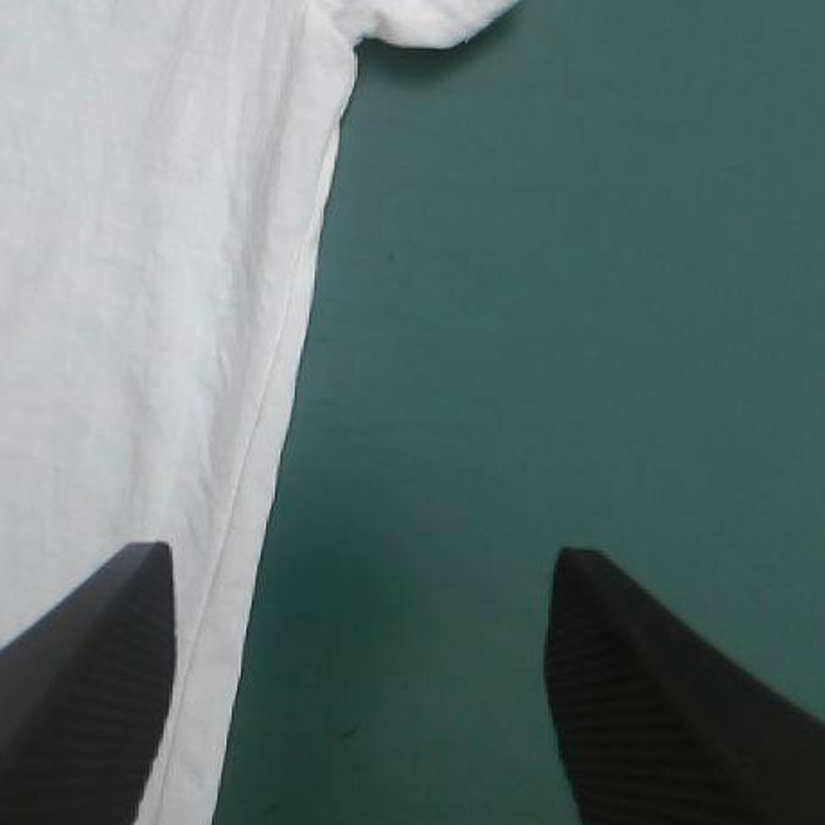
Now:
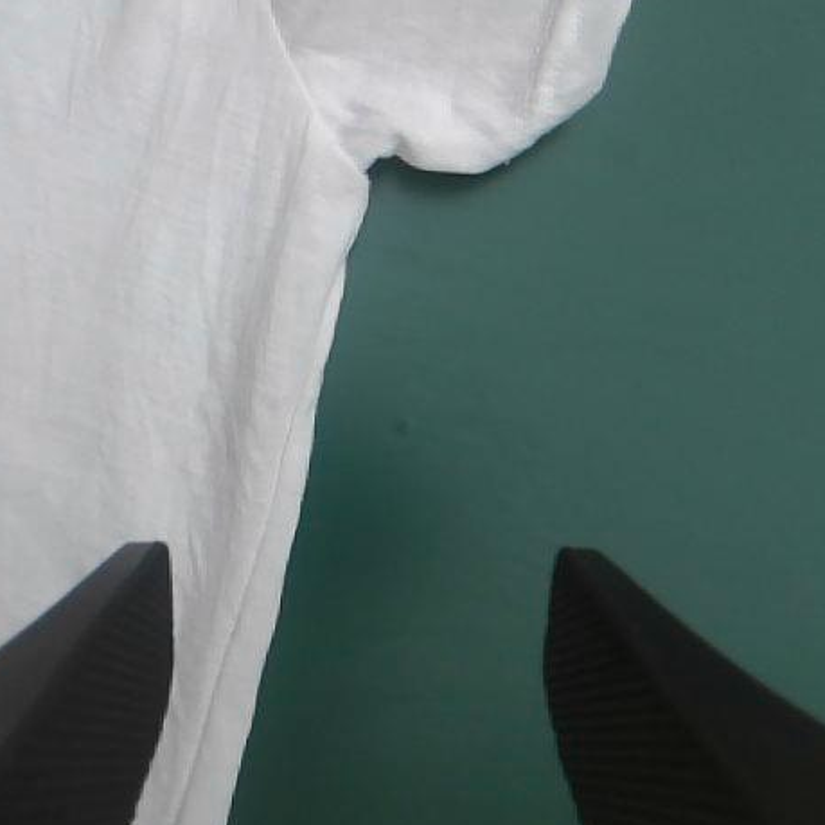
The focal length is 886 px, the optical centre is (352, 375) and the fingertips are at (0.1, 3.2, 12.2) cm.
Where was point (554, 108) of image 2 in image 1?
out of view
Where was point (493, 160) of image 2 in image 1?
[456, 36]
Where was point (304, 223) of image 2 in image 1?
[304, 91]
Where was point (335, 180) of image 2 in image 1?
[328, 53]
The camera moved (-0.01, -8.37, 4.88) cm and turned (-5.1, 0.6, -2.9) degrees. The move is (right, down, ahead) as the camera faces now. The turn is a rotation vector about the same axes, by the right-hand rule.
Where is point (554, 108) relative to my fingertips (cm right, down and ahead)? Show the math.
Match in image 1: out of view, so can't triangulate
Estimated depth ~ 25.2 cm
Right of the camera = (x - centre x) * depth / focal length = (554 - 352) * 25.2 / 886 = 5.7 cm
Down from the camera = (y - centre y) * depth / focal length = (108 - 375) * 25.2 / 886 = -7.6 cm
From the fingertips = (right, down, depth) - fingertips = (5.7, -7.6, 25.2) - (0.1, 3.2, 12.2) = (5.6, -10.8, 13.0) cm
Between the fingers? no
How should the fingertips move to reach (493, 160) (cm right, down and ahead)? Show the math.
Match in image 1: (456, 36)
Lens distortion: small
Corrected for the turn = (456, 36) rotated by (5.1, -0.6, 2.9) degrees = (470, -52)
Disparity in y = -52 - 160 = -212 px
Pixels from centre = -52 - 375 = -427 px
Depth = (focal length * move down - pixels from centre * move ahead) / disparity = (886 * (-8.37) - (-427) * 4.88) / (-212) = (-7415.82 - (-2083.76)) / (-212) = -5332.06 / (-212) = 25.2 cm
Right of the camera = (x - centre x) * depth / focal length = (493 - 352) * 25.2 / 886 = 4.0 cm
Down from the camera = (y - centre y) * depth / focal length = (160 - 375) * 25.2 / 886 = -6.1 cm
From the fingertips = (right, down, depth) - fingertips = (4.0, -6.1, 25.2) - (0.1, 3.2, 12.2) = (3.9, -9.3, 13.0) cm
Between the fingers? no
